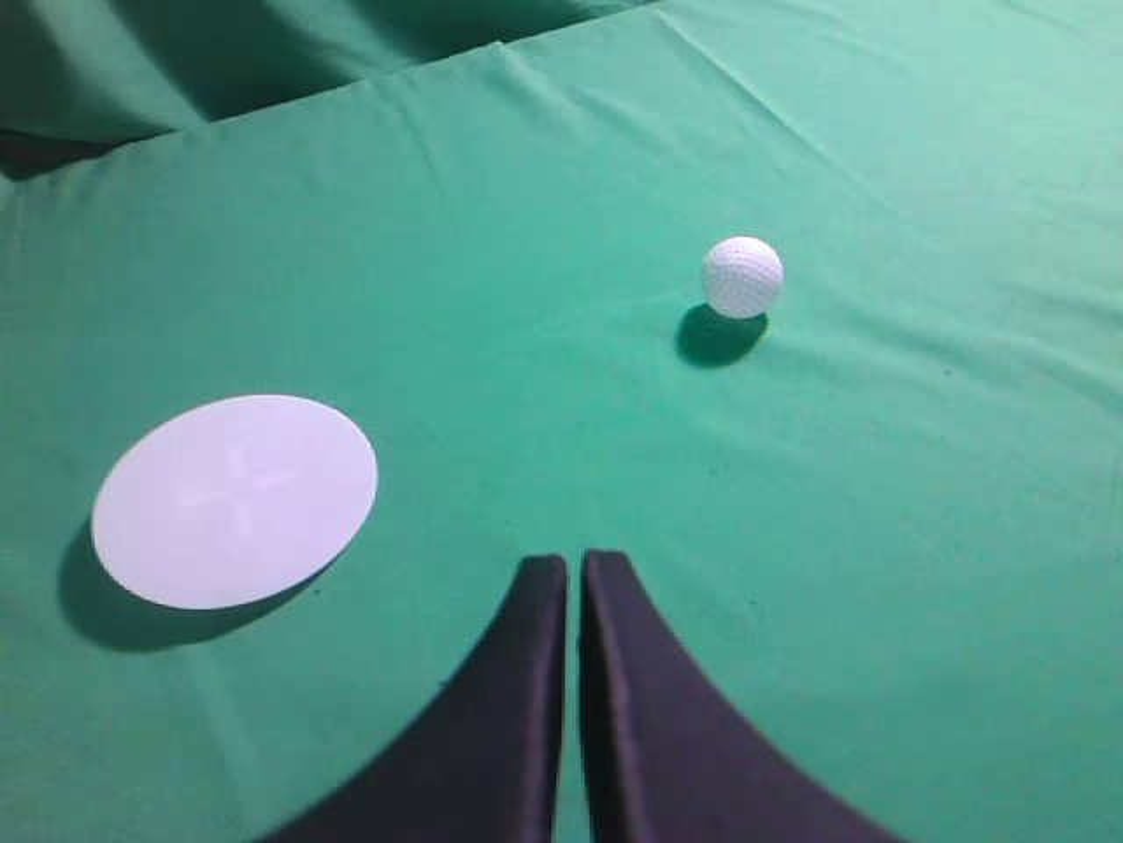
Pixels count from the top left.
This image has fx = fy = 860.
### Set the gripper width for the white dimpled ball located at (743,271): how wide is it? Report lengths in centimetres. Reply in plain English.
Looks like 3.8 centimetres.

